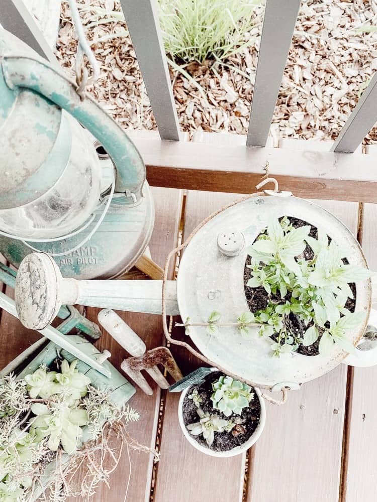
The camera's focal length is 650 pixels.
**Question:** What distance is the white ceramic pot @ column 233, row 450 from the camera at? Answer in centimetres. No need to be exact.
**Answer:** Around 80 cm.

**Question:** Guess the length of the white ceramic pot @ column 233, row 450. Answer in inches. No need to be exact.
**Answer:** Around 4 in.

